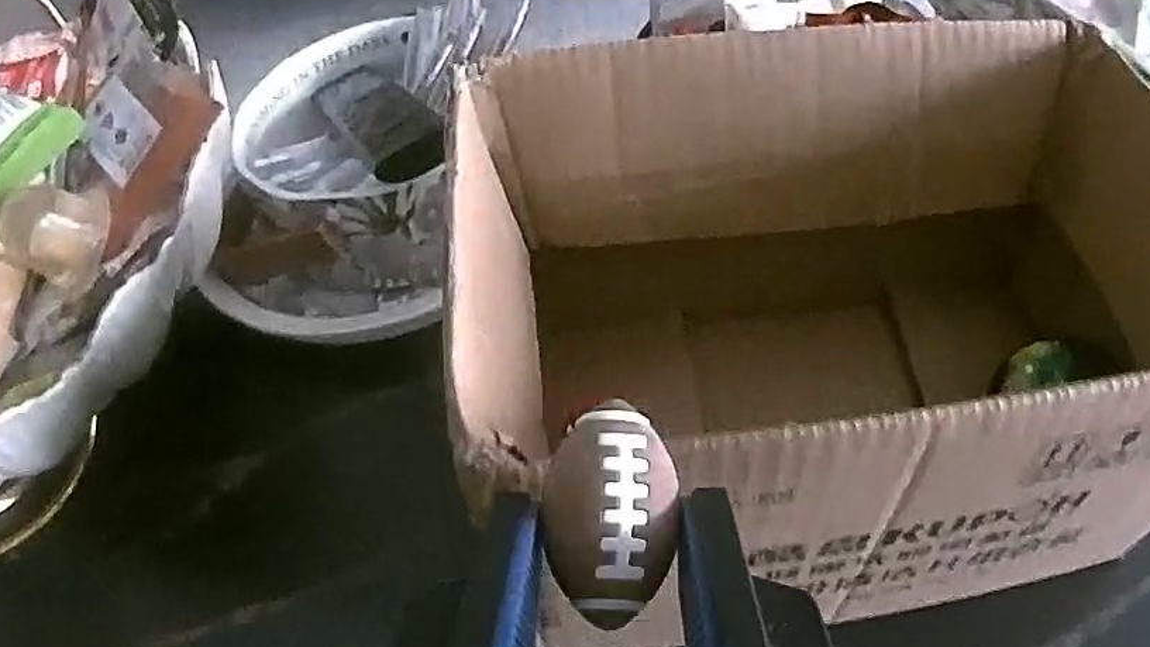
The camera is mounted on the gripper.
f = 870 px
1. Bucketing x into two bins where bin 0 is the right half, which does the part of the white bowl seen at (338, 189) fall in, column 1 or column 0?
column 1
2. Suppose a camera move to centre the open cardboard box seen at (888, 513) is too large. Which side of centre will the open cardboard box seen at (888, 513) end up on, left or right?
left
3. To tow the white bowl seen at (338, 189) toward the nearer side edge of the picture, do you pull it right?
no
